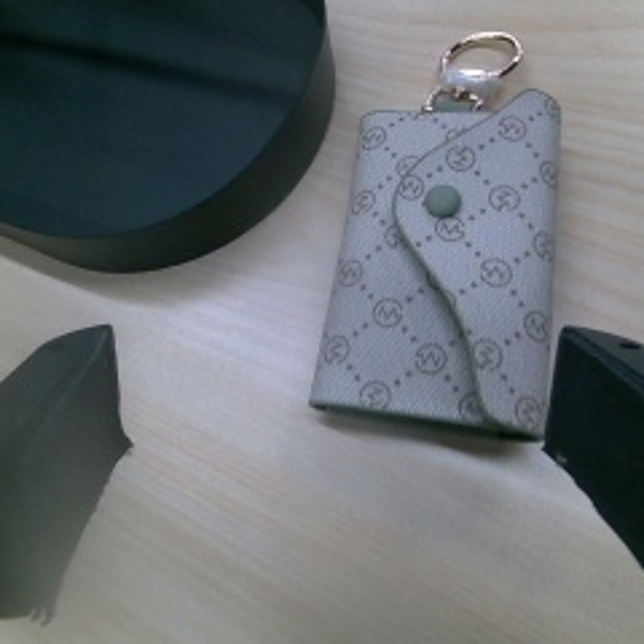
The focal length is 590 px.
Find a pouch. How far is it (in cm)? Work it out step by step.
Location: (449, 269)
Edge pixels: (344, 237), (554, 268)
Size in pixels = √((554 − 344)² + (268 − 237)²) = 212 px
True size ≈ 6.1 cm
Distance = focal length × true size / size in pixels = 590 × 6.1 / 212 = 17.0 cm
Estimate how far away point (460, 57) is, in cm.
21.8
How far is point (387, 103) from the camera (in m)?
0.217
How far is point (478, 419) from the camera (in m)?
0.154
